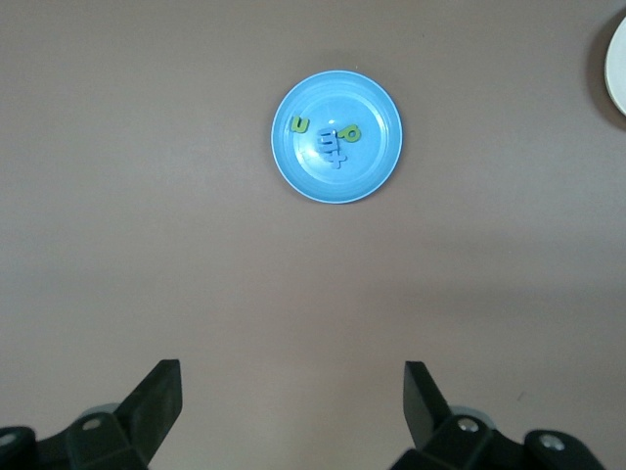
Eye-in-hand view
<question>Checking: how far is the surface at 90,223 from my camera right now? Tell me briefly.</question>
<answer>649 mm from the camera.</answer>
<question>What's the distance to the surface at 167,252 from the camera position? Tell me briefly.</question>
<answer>Looks like 645 mm.</answer>
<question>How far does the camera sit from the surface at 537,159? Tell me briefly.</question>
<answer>Estimated at 586 mm.</answer>
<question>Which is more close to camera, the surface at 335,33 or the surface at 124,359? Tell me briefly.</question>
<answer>The surface at 335,33 is closest.</answer>
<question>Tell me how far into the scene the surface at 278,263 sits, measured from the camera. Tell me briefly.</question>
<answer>About 634 mm from the camera.</answer>
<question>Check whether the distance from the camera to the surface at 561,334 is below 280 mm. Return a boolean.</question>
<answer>false</answer>
